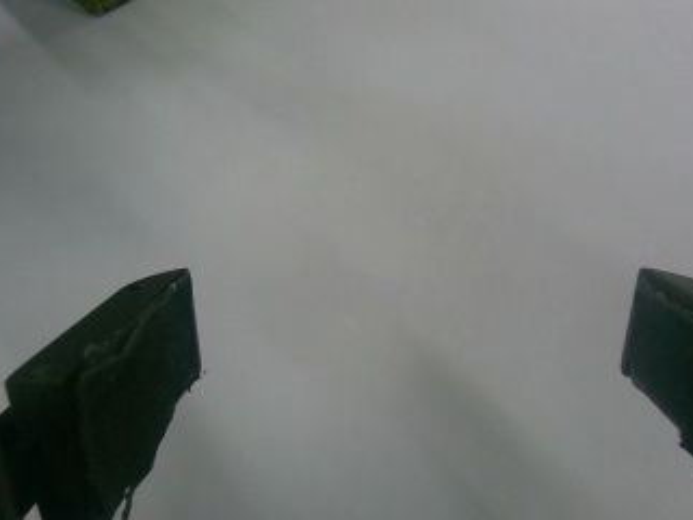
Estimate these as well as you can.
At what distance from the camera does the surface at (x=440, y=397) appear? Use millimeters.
About 157 mm.

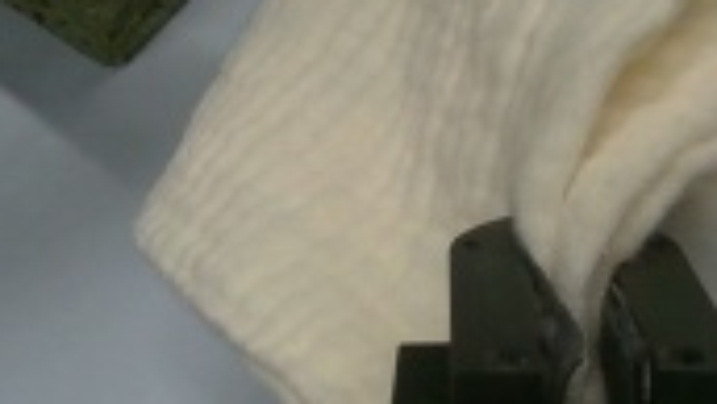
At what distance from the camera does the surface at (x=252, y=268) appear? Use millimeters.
About 168 mm.

